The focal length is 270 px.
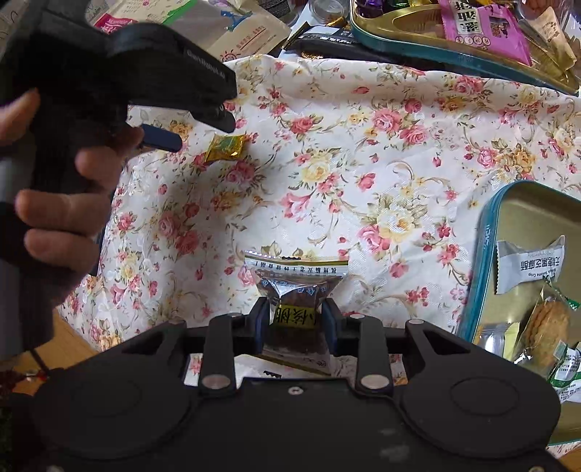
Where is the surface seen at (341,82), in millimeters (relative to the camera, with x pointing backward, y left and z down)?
(-212, -39, -140)

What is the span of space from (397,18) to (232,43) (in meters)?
0.173

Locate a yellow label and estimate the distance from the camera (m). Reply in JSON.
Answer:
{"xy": [295, 316], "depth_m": 0.126}

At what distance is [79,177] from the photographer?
8.3cm

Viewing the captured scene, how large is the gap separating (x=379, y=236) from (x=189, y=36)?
0.287m

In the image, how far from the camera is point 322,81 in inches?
8.50

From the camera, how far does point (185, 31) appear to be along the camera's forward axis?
216 millimetres

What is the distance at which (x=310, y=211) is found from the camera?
22.5cm

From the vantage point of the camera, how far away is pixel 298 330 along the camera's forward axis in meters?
0.125

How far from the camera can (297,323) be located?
12.6 centimetres

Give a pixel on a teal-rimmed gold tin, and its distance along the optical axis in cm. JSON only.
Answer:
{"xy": [486, 261], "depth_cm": 15.4}

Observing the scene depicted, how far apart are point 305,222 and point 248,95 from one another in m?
0.152

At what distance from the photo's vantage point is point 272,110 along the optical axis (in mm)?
259

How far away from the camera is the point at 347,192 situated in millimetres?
222

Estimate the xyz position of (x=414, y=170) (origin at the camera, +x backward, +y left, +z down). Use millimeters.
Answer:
(-211, -99, -58)

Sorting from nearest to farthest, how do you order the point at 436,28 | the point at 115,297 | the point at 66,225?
the point at 66,225 < the point at 436,28 < the point at 115,297

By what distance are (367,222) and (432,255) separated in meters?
0.059

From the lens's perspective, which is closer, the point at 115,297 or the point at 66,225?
the point at 66,225

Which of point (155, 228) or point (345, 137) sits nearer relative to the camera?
point (345, 137)
